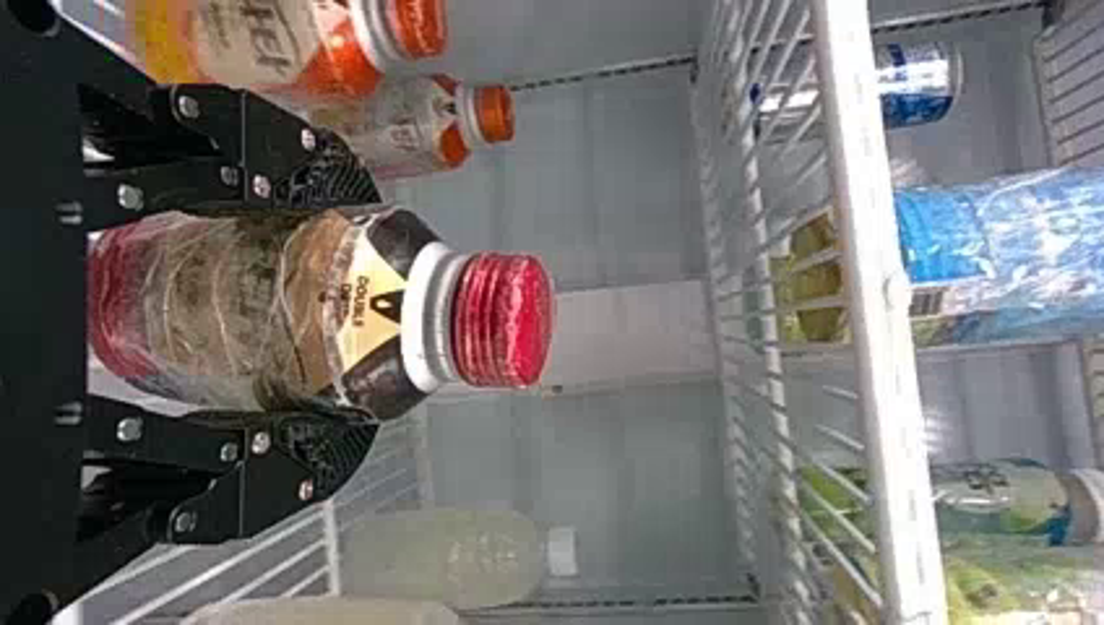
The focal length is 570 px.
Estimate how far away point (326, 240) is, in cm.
14.7
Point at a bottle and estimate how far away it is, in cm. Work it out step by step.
Position in the image: (274, 311)
Opposite edges: (320, 214), (320, 404)
Apparent size = 404 - 214 = 190 px
Real size ≈ 5.1 cm
Depth = focal length * real size / apparent size = 570 * 5.1 / 190 = 15.3 cm
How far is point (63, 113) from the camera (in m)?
0.09
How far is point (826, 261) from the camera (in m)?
0.21
